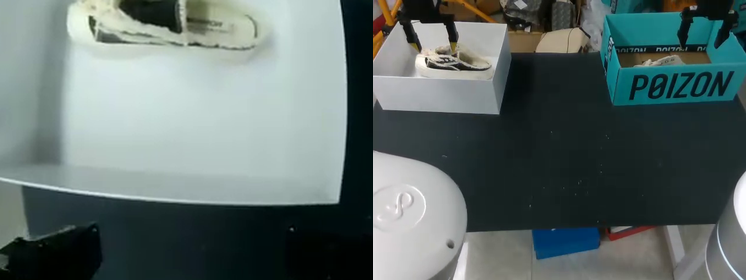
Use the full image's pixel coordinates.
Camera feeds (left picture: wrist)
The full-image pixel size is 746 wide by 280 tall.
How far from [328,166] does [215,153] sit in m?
0.155

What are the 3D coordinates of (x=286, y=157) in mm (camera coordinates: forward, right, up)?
(341, 139, -24)

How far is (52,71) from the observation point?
0.338 meters

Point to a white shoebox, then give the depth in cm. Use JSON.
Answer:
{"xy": [161, 146], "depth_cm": 34.5}

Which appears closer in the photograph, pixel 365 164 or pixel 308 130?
pixel 308 130

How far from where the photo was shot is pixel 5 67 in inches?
9.59

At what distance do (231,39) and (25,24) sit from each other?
0.882 ft

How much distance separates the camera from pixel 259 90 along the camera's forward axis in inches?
13.41

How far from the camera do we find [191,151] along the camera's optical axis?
345 mm

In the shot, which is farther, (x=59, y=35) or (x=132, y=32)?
(x=59, y=35)

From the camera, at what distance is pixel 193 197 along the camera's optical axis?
0.216 m

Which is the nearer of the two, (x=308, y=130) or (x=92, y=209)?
(x=308, y=130)

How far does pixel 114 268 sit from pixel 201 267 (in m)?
0.133

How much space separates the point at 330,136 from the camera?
227 mm

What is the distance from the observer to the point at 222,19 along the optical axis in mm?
313

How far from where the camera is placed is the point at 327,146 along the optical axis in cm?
23.3

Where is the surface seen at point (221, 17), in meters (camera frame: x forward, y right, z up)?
(0.313, 0.046, 0.162)

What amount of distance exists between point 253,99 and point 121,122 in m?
0.182
